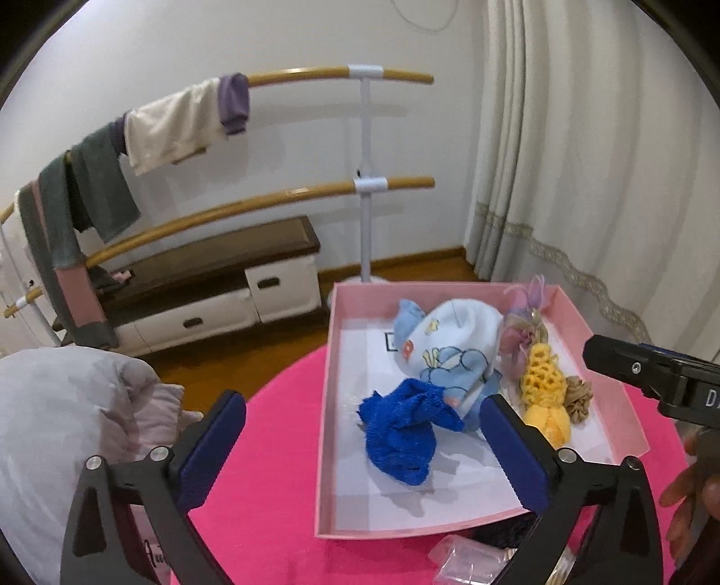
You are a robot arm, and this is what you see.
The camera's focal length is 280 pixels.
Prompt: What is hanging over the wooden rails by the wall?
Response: Several pieces of clothing or cloth, including grey-green and cream ones, are hanging over the rails.

Prompt: Would you say pixel (x=461, y=112) is behind pixel (x=406, y=228), depth-wise, from the camera's view?
Response: No.

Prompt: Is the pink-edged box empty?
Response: No, it has items in it.

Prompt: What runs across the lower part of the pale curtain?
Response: A patterned decorative band in a darker tone runs across it.

